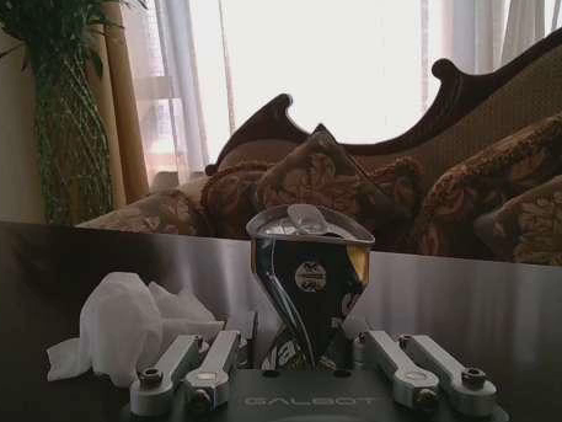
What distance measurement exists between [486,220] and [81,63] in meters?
1.661

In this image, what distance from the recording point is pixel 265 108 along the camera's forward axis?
1768mm

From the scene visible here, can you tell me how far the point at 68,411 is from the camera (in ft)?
0.801

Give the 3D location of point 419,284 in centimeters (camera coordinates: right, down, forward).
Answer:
(10.4, 5.5, 36.2)

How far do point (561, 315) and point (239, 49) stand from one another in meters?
2.259

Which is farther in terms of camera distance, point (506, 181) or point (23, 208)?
point (23, 208)

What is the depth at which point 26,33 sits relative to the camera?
184.1 centimetres

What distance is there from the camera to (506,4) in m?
1.896

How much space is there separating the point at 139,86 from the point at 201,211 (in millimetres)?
1362

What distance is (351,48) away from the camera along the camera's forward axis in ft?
7.086

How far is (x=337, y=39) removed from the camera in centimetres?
217.1

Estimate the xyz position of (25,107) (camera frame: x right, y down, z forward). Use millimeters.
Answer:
(-1429, -578, 2653)

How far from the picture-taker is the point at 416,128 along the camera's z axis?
1.573 metres

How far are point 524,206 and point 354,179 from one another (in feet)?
1.433

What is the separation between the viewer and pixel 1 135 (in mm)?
2557

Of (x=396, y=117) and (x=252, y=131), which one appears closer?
(x=252, y=131)

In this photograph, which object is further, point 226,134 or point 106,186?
point 226,134
